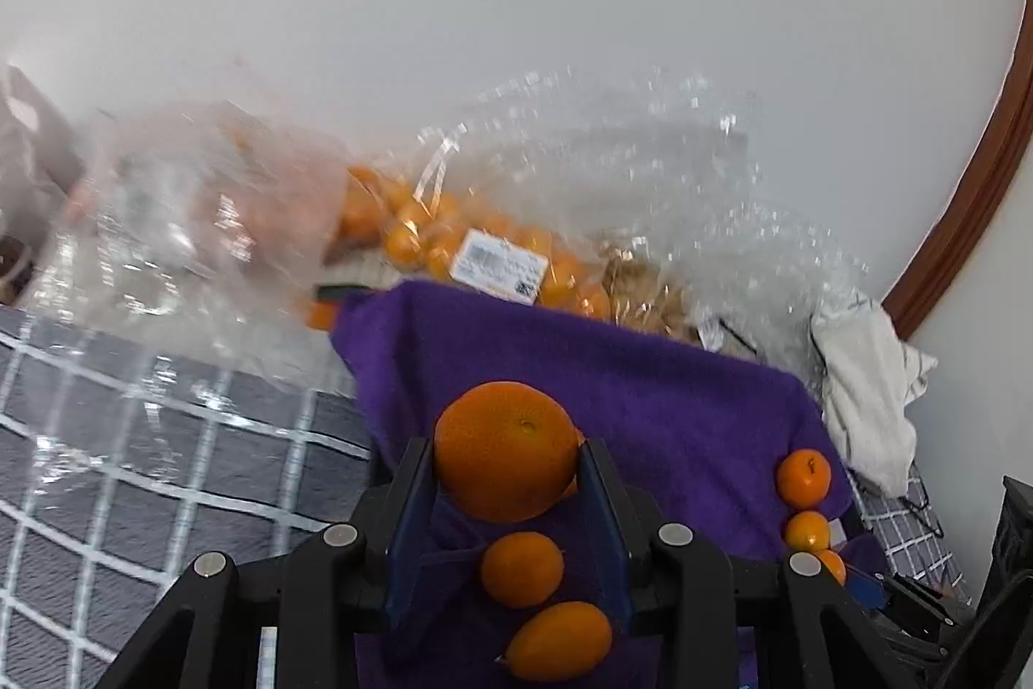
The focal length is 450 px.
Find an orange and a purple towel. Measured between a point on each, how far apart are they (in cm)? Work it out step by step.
Orange: pixel (503, 441), depth ≈ 11.0 cm
Purple towel: pixel (696, 427), depth ≈ 28.0 cm
Offset in the image plane ≈ 13.5 cm
Depth offset = 28.0 - 11.0 = 17.0 cm
Distance = sqrt(offset in the image plane^2 + depth offset^2) = sqrt(13.5^2 + 17.0^2) = 21.7 cm
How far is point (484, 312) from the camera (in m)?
0.24
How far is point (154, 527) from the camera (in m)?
0.12
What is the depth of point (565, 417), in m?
0.12
